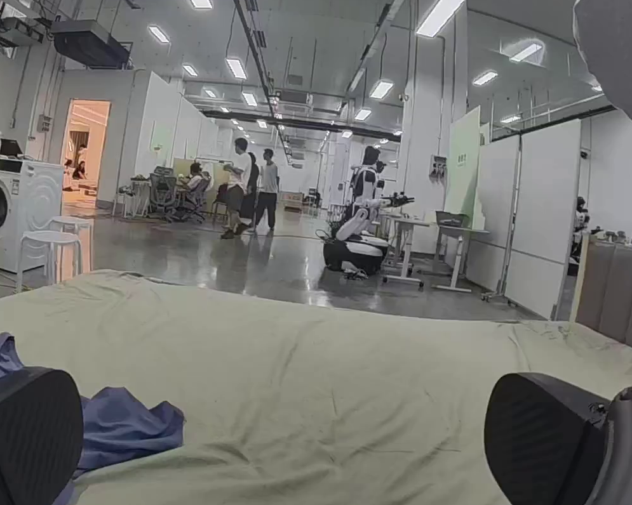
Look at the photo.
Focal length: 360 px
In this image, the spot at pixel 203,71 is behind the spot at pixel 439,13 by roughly four hundred five centimetres.
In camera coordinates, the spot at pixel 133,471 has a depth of thirty-seven centimetres.
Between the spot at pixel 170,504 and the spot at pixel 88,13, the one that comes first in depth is the spot at pixel 170,504.
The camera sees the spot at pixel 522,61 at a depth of seven hundred nineteen centimetres.
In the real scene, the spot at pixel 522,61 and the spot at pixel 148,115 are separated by nine hundred centimetres, point to point.
